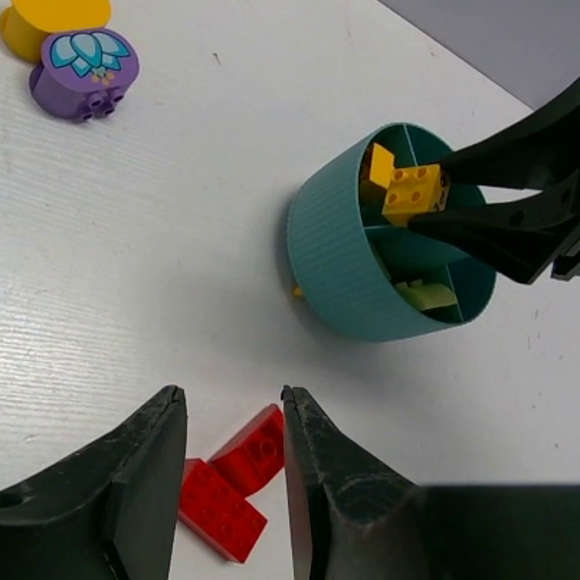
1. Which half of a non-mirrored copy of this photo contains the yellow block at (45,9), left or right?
left
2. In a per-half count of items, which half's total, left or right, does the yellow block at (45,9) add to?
left
